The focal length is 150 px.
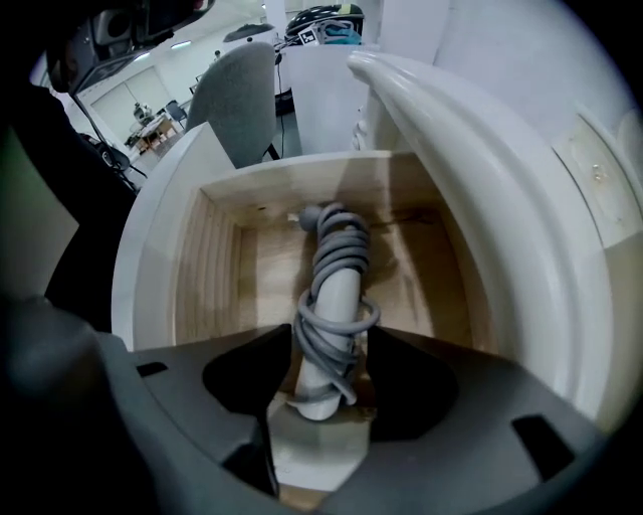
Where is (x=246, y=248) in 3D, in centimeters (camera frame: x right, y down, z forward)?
(-9.4, -0.6, 16.9)

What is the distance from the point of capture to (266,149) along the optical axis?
37.8 cm

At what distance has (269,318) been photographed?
0.142m

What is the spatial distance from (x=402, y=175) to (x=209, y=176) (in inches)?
7.44

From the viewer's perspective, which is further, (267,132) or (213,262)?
(267,132)

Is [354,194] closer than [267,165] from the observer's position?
No

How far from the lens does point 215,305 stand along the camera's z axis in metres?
0.113

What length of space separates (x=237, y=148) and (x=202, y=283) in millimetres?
331

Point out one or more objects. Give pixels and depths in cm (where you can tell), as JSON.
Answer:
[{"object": "wooden drawer", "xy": [215, 272], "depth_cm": 12.1}, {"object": "hair dryer", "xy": [335, 292]}]

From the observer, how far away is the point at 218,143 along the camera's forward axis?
13.5 cm

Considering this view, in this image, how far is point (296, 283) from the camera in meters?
0.151

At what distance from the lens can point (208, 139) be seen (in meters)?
0.115

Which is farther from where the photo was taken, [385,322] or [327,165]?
[385,322]

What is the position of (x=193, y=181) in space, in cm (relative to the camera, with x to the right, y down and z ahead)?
(-11.8, -6.5, 10.3)

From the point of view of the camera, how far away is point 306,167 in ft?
0.343

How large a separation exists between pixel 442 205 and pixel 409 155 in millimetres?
91

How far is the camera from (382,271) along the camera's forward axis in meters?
0.146

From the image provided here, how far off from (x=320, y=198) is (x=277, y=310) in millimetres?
118
